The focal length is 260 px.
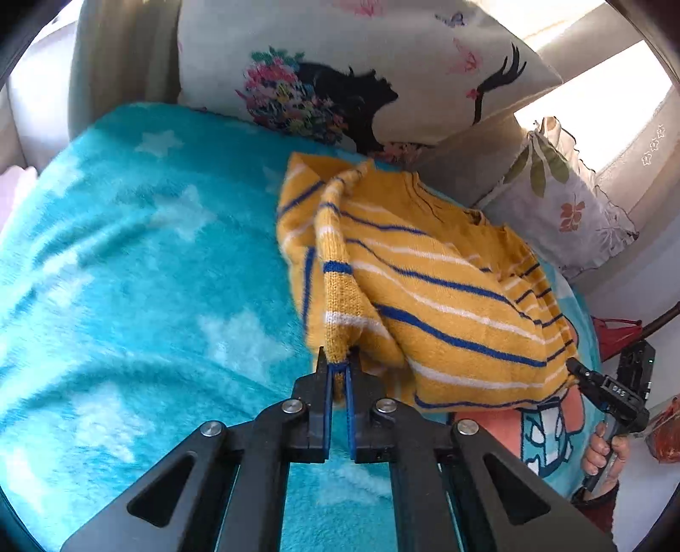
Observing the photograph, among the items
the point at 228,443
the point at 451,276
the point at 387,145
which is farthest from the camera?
the point at 387,145

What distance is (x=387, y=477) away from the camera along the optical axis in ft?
0.440

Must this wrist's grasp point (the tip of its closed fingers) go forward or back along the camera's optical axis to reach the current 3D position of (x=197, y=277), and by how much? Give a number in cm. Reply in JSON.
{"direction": "forward", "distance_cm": 2.6}

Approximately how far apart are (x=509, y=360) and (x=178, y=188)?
283 millimetres

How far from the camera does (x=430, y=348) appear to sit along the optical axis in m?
0.126

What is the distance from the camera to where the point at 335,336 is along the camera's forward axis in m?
0.106

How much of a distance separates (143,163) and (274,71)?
0.486 ft

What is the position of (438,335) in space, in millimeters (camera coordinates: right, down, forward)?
(54, 27, 130)

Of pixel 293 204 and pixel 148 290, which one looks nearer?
pixel 148 290

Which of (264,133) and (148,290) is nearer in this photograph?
(148,290)

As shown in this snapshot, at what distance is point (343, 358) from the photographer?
0.107 meters

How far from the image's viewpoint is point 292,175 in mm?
205

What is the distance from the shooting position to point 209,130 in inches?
8.90

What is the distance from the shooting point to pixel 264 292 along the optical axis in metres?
0.174

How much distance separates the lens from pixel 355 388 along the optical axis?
0.088 meters

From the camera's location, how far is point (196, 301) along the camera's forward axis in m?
0.150

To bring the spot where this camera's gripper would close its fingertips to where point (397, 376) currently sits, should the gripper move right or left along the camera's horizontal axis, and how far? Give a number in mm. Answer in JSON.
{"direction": "right", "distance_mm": 33}

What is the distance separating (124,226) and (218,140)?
0.460 ft

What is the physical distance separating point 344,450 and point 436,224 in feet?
0.834

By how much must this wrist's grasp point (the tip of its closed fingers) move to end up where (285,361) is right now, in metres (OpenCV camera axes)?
(-0.033, 0.014, 0.027)

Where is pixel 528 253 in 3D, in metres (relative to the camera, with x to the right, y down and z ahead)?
(0.284, -0.046, 0.310)

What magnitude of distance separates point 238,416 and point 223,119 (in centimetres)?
30.7

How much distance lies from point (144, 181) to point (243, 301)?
5.66 inches

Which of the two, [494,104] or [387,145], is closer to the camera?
[494,104]

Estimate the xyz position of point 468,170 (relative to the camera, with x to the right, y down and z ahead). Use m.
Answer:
(0.217, -0.192, 0.367)

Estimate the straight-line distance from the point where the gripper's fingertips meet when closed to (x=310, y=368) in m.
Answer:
0.041

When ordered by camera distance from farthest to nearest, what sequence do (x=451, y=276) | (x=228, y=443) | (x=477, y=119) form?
(x=477, y=119) → (x=451, y=276) → (x=228, y=443)
